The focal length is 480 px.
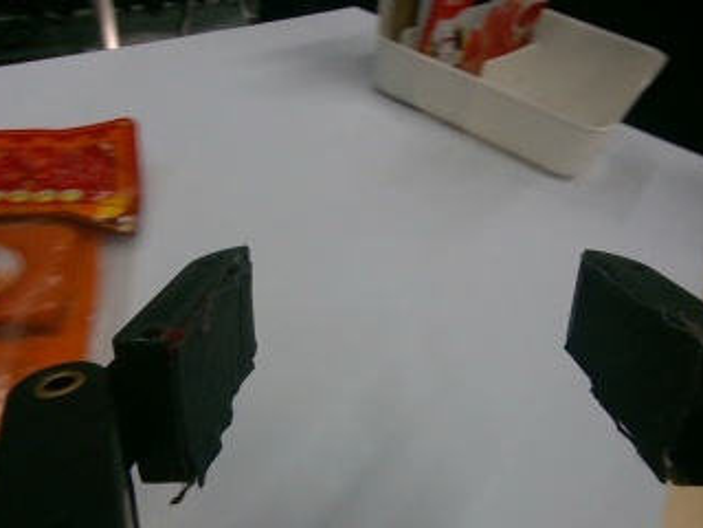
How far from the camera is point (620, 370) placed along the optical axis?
0.084 meters

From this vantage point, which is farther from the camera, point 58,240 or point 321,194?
point 321,194

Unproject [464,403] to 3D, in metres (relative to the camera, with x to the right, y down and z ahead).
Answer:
(0.052, 0.064, 0.217)

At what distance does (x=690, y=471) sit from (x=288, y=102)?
0.393 meters

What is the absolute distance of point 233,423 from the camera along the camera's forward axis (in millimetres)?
192

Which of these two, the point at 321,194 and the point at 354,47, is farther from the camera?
the point at 354,47

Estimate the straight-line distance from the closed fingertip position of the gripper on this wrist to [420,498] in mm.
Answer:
109

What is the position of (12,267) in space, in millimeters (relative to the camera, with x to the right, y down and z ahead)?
(-141, 1, 202)

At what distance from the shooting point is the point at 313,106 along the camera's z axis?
0.412 meters

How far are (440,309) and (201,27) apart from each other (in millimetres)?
2247

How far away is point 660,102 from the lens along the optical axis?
2.215 ft

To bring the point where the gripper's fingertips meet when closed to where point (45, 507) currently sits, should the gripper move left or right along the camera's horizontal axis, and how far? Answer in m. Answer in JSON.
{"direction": "left", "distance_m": 0.044}

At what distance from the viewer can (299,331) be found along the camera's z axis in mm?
232

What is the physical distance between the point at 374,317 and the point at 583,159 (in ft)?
0.815

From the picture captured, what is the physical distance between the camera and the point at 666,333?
7.2cm

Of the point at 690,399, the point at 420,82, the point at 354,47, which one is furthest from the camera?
the point at 354,47

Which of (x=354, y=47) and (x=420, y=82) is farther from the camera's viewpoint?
(x=354, y=47)

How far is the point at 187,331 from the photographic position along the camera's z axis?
71 mm

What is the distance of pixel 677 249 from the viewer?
0.351 meters

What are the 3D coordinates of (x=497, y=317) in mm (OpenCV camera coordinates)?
(82, 30, 263)

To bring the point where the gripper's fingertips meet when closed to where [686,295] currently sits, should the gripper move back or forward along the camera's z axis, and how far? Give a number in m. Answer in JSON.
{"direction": "back", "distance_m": 0.034}

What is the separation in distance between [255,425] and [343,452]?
0.121ft

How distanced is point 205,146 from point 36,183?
0.109m

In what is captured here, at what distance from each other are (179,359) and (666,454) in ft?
0.250

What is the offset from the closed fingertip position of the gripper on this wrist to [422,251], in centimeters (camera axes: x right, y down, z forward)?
(3.0, -1.5, 18.0)

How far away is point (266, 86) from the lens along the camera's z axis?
16.67 inches

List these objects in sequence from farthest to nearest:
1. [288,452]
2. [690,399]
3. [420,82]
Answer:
[420,82] > [288,452] > [690,399]
